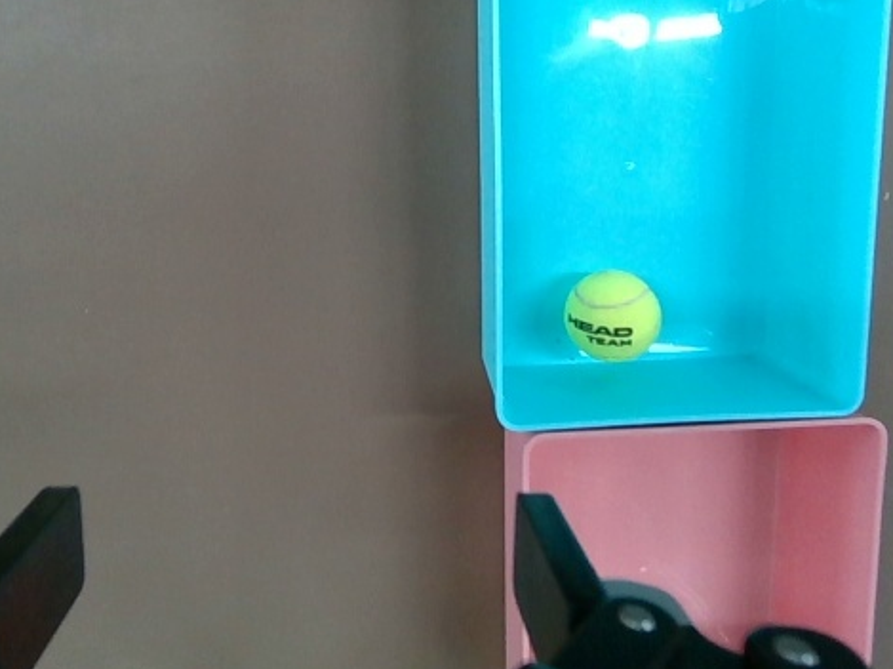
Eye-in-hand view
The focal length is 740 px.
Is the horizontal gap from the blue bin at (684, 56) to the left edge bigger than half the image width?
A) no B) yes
B)
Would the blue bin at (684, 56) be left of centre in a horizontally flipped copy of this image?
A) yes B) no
A)
